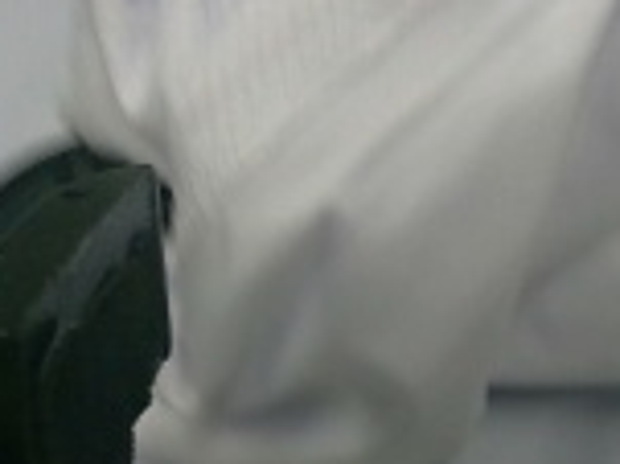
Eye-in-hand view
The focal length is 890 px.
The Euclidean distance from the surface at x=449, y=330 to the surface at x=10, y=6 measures 0.22 meters.
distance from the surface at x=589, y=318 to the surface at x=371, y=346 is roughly 0.04 meters
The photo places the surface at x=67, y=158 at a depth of 0.23 meters.
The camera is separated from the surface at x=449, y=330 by 0.12 meters.
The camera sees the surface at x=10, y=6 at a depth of 0.29 meters.
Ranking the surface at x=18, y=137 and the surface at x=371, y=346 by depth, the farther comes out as the surface at x=18, y=137.
